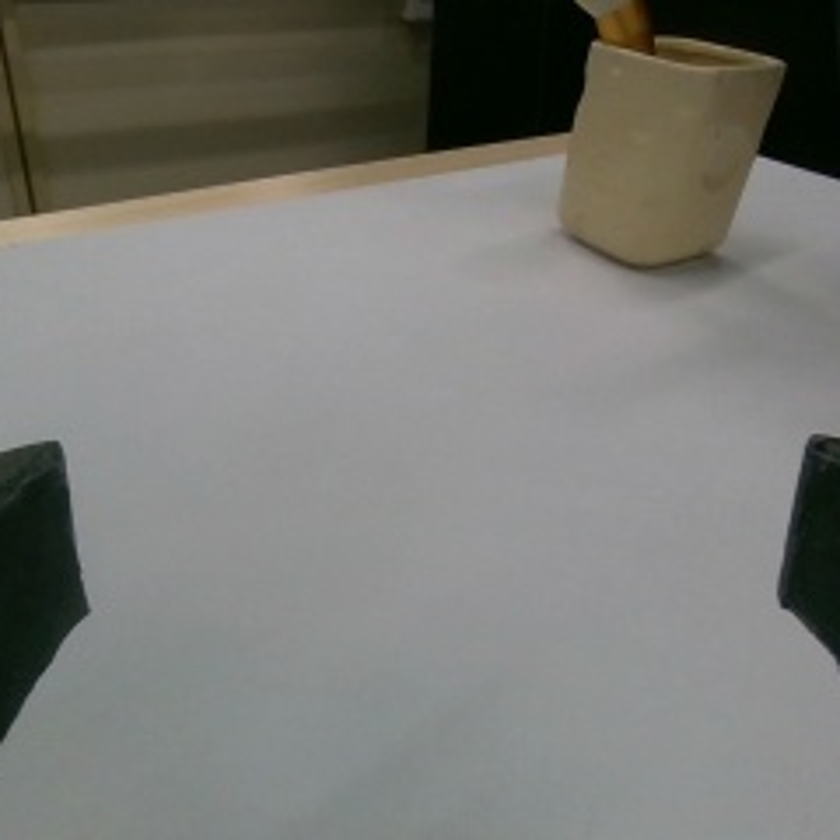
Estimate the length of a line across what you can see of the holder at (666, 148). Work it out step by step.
Physical size ≈ 9.6 cm
Opposite edges: (574, 130), (747, 173)
Size in the image = √((747 − 574)² + (173 − 130)²) = 178 px
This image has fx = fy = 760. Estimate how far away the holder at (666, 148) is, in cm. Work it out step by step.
Depth = focal length × physical size ÷ size in the image = 760 × 9.6 ÷ 178 = 41.0 cm
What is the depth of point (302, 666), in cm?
20.0
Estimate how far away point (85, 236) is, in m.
0.420
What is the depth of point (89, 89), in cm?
140.4
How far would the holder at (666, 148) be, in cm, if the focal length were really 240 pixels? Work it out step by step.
Depth = focal length × physical size ÷ size in the image = 240 × 9.6 ÷ 178 = 12.9 cm
